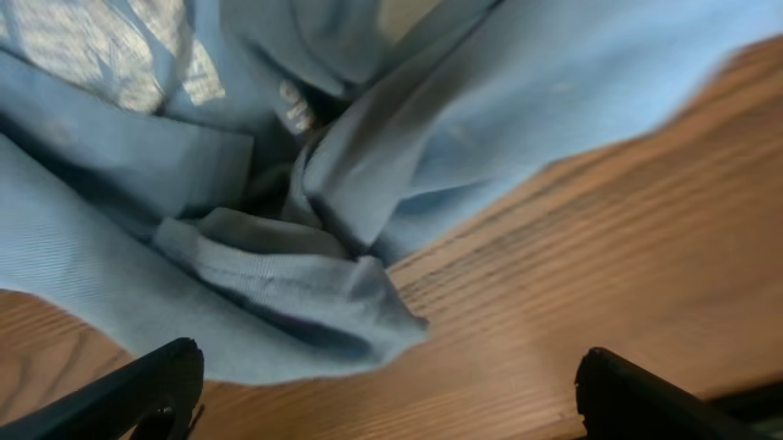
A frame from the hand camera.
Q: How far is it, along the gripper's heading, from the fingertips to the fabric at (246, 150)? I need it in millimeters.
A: Estimated 60 millimeters.
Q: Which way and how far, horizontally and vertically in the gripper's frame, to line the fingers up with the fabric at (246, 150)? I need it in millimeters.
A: You'd move 49 millimeters to the left and 34 millimeters up.
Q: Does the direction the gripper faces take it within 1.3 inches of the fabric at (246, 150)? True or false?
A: false
